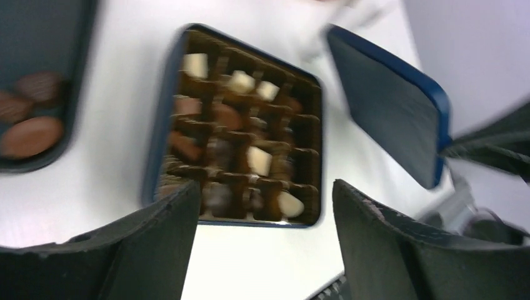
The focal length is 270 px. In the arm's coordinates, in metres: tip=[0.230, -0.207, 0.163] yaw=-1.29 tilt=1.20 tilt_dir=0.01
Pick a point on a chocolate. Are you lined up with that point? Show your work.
Chocolate: at (30, 137)
Going straight down, the gripper lands at: (182, 199)
Gap right in the picture ≈ -0.123 m
Gap up in the picture ≈ 0.041 m
Picture right, in the arm's axes = (cos(yaw), sin(yaw)) = (cos(-1.29), sin(-1.29)) = (0.277, -0.961)
Picture up, in the arm's axes = (-sin(yaw), cos(yaw)) = (0.961, 0.277)
Move = gap right × picture right + gap up × picture up = -0.123 × (0.277, -0.961) + 0.041 × (0.961, 0.277) = (0.005, 0.130) m
Target = tip + move = (0.230, -0.207) + (0.005, 0.130) = (0.235, -0.077) m
Distance to move = √(0.005² + 0.130²) = 0.130 m
Lined up (within 0.02 m)? 0.130 ≥ 0.02, so no
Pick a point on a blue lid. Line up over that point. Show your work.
Blue lid: at (398, 101)
Going straight down, the gripper lands at: (182, 199)
Gap right in the picture ≈ 0.172 m
Gap up in the picture ≈ 0.096 m
Picture right, in the arm's axes = (cos(yaw), sin(yaw)) = (cos(-1.29), sin(-1.29)) = (0.277, -0.961)
Picture up, in the arm's axes = (-sin(yaw), cos(yaw)) = (0.961, 0.277)
Move = gap right × picture right + gap up × picture up = 0.172 × (0.277, -0.961) + 0.096 × (0.961, 0.277) = (0.140, -0.139) m
Target = tip + move = (0.230, -0.207) + (0.140, -0.139) = (0.370, -0.346) m
Distance to move = √(0.140² + (-0.139)²) = 0.197 m
Lined up before the move (within 0.02 m)? 0.197 ≥ 0.02, so no
